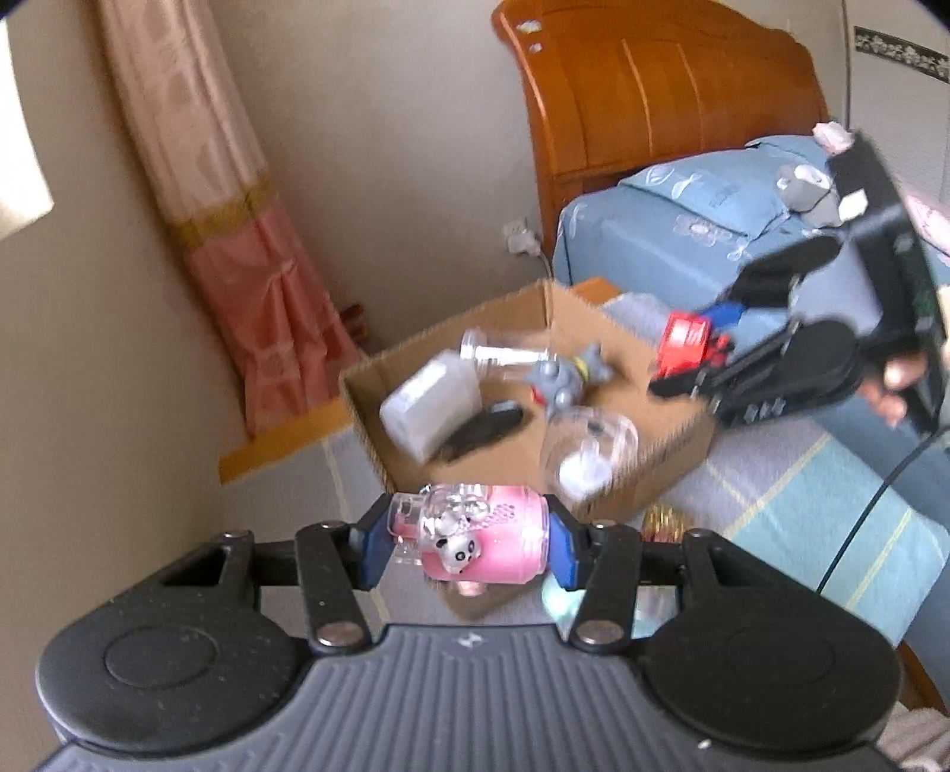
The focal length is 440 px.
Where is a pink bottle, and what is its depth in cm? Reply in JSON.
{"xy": [486, 534], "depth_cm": 13.0}
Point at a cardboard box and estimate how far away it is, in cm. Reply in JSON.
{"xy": [364, 392], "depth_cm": 43.6}
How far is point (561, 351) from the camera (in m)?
0.476
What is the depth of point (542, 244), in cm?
131.8
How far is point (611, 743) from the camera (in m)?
0.038
